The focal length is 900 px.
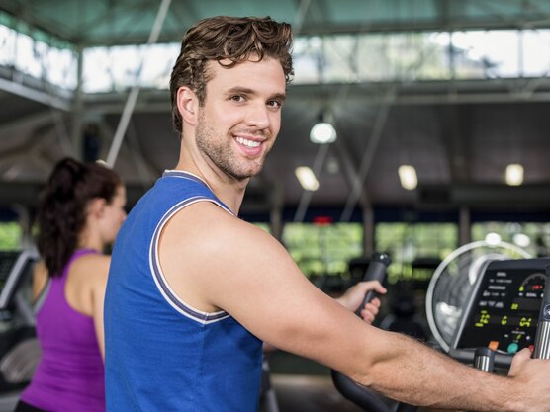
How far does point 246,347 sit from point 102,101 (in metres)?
16.3

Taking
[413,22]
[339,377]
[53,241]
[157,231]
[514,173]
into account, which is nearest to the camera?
[157,231]

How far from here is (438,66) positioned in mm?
15561

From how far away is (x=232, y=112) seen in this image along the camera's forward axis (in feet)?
4.40

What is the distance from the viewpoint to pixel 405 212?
64.0ft

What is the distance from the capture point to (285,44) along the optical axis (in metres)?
1.37

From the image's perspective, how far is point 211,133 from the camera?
1.36 m

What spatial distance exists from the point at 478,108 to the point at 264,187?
4177mm

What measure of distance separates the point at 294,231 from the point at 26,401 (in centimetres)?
1871

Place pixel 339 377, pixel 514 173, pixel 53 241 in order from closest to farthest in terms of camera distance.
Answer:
1. pixel 339 377
2. pixel 53 241
3. pixel 514 173

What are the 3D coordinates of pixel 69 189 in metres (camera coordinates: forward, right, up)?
(2.47, -0.56, 0.05)

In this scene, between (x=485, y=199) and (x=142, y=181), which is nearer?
(x=485, y=199)

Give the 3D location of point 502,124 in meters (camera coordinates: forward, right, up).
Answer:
(16.79, 4.23, 1.51)

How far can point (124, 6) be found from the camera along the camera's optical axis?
15313 mm

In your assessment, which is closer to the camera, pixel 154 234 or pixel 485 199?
pixel 154 234

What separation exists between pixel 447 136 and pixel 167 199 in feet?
53.5

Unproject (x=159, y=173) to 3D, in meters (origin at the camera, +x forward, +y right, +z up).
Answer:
(19.31, -2.46, 0.70)

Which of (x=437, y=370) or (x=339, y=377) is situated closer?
(x=437, y=370)

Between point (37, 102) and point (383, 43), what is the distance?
252 inches

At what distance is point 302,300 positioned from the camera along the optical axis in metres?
1.16

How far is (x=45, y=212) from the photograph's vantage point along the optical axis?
2510 mm

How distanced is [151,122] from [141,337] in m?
17.3

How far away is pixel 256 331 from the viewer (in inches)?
46.5
